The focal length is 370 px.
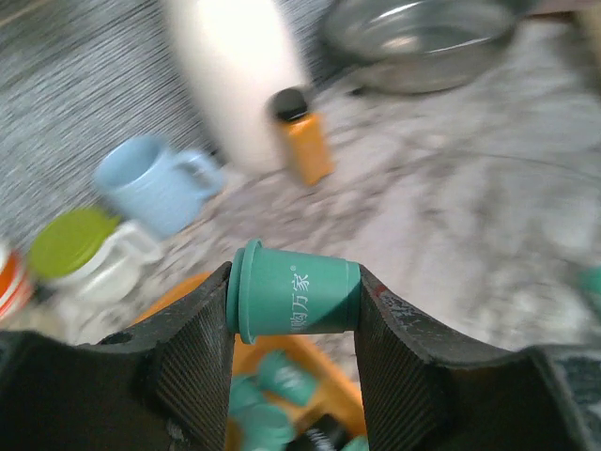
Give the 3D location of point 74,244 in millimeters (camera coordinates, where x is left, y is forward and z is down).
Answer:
(221, 357, 17)

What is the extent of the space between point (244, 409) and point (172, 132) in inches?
15.15

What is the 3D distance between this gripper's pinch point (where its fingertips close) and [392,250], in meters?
0.227

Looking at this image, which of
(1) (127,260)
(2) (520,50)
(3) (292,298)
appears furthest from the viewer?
(2) (520,50)

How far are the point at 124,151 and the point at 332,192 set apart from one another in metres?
0.251

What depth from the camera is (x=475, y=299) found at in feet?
0.998

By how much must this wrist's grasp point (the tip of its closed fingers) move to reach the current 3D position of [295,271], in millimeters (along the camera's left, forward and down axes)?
(-5, -25, -3)

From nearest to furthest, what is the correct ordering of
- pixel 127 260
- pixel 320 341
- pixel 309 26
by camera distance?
pixel 320 341 < pixel 127 260 < pixel 309 26

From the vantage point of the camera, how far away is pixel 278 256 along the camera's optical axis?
0.424 ft

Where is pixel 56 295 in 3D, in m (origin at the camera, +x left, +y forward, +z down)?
(0.291, 0.435, 0.082)

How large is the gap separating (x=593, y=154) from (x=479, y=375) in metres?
0.429

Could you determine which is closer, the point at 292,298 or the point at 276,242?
the point at 292,298

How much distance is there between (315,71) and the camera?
0.584 m

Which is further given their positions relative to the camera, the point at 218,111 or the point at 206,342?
the point at 218,111

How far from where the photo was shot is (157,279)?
1.348 ft

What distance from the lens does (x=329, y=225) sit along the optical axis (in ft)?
1.297

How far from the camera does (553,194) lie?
1.135 ft

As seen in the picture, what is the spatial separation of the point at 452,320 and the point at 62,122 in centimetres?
46.3

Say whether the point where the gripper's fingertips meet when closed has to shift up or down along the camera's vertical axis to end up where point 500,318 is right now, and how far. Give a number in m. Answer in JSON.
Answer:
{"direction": "down", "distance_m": 0.055}

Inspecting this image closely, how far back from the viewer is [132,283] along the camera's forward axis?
0.406 meters

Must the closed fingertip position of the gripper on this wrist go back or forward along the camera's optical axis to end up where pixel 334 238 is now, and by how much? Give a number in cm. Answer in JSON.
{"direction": "forward", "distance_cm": 23.4}

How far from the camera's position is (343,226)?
0.390 metres

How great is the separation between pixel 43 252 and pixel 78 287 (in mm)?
47

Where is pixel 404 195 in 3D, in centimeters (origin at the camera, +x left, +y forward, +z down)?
(-11.2, 39.5, -3.3)

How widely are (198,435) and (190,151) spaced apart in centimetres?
34.9

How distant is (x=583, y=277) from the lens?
288 millimetres

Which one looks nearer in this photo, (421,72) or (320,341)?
(320,341)
